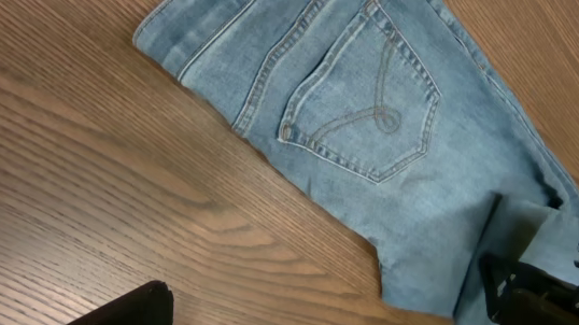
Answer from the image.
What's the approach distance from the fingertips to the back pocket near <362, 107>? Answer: 25.0 centimetres
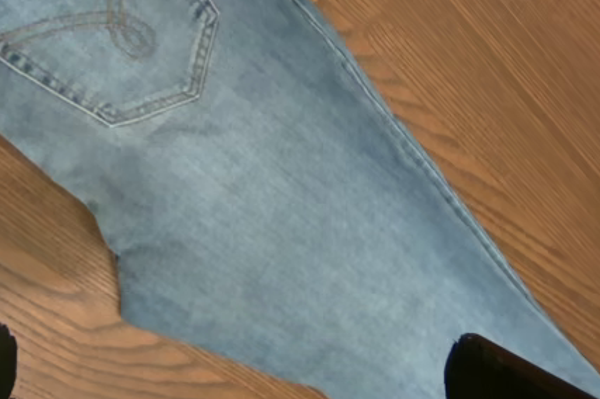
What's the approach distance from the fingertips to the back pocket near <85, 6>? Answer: 25.2 centimetres
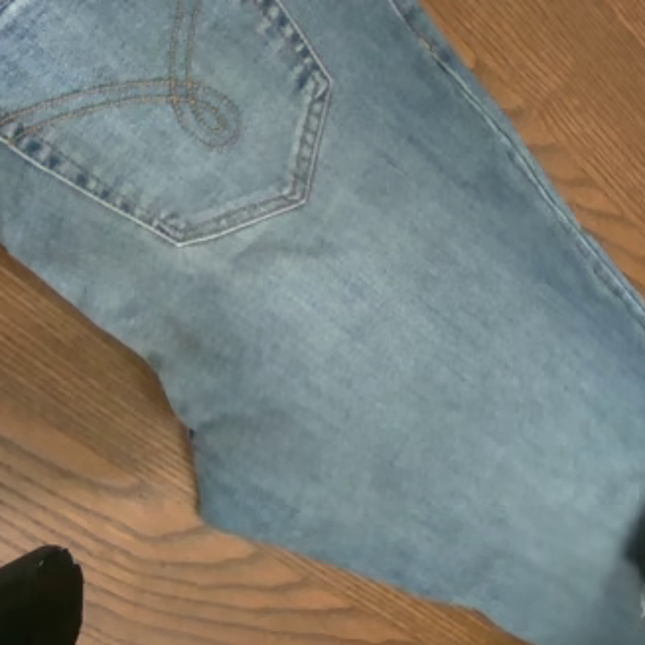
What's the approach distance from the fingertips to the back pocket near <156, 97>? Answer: 24.5 centimetres
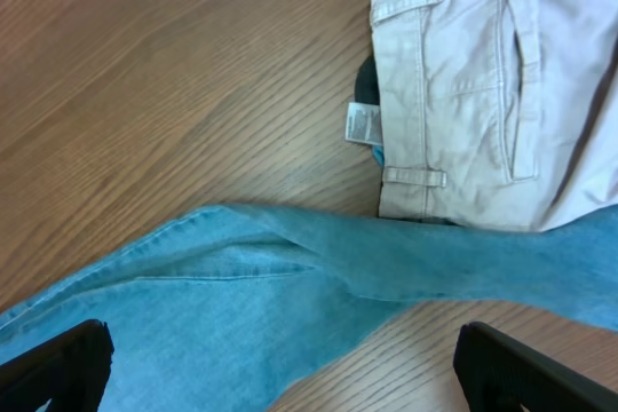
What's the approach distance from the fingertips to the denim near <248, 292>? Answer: 24.8 centimetres
